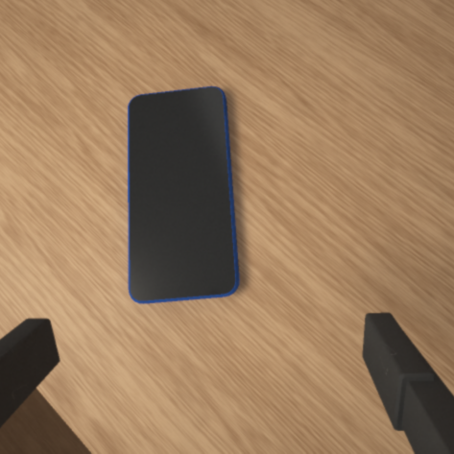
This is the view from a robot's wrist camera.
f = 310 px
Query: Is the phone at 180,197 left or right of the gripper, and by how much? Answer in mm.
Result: Estimate: 43 millimetres left.
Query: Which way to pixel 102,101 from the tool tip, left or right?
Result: For pixel 102,101, it's left.
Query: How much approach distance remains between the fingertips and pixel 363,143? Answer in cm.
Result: 16.2 centimetres.
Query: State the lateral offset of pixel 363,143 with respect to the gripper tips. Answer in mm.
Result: Roughly 88 millimetres right for pixel 363,143.
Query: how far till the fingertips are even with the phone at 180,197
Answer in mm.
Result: Something like 141 millimetres.
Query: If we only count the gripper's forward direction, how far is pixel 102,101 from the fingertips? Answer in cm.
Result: Close to 18.8 centimetres.
